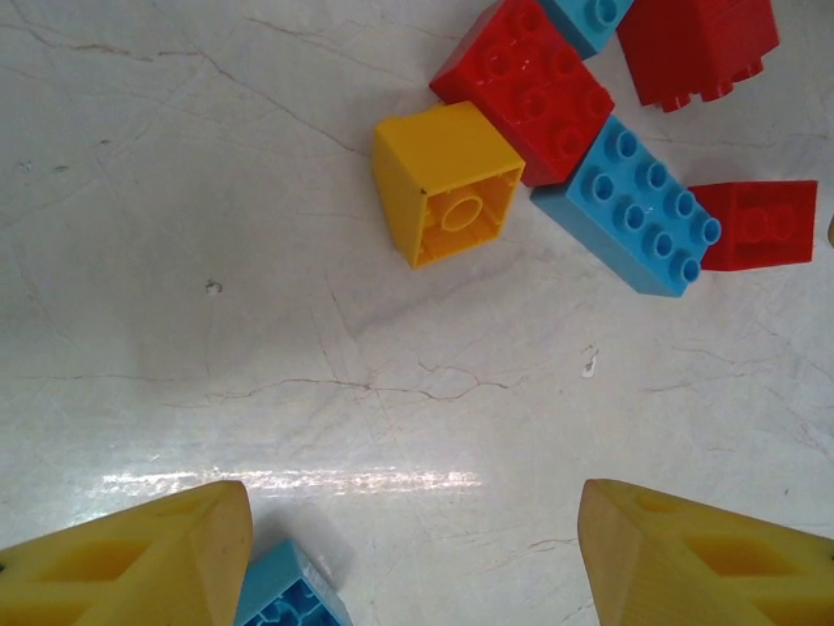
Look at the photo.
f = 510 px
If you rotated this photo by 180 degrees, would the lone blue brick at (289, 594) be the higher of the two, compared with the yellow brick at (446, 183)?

yes

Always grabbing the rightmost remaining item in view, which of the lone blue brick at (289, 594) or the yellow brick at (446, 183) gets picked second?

the lone blue brick

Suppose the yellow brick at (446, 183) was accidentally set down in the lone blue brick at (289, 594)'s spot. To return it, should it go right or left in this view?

right

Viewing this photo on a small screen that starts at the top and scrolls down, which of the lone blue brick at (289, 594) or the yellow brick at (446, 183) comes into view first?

the yellow brick

